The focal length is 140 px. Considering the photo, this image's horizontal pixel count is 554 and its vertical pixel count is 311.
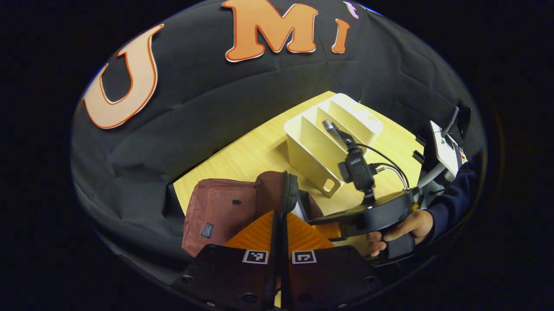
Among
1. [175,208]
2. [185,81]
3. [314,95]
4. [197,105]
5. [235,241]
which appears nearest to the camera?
[235,241]

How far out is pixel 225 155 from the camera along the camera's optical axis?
588 mm

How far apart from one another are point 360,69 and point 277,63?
2.890ft

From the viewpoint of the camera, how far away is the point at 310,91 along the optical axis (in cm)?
68.3

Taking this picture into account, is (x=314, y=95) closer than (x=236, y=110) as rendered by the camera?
No

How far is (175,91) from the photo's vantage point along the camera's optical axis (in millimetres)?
246

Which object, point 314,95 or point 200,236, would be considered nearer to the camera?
point 200,236

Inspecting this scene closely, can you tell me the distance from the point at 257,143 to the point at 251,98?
0.754ft

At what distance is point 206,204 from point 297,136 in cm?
39.3

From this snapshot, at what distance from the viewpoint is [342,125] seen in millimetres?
406

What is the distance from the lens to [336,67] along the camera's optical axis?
0.596 m

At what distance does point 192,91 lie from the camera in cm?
28.3

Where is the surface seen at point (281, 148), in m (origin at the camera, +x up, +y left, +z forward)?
(0.043, -0.026, 0.581)

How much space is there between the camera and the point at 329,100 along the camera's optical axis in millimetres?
465

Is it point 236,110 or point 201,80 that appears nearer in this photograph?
point 201,80

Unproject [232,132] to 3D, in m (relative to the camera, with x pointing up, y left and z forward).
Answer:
(0.119, 0.184, 0.553)

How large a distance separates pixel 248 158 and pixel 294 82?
43.7 cm

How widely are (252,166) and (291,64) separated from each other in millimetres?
490

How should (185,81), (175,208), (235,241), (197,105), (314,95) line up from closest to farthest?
1. (235,241)
2. (185,81)
3. (197,105)
4. (175,208)
5. (314,95)

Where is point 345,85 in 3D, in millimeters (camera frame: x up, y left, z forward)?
(662, -563, 873)

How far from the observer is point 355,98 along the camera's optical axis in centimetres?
106.7

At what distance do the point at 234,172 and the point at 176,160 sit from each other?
0.808 feet

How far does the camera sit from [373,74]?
0.731 meters
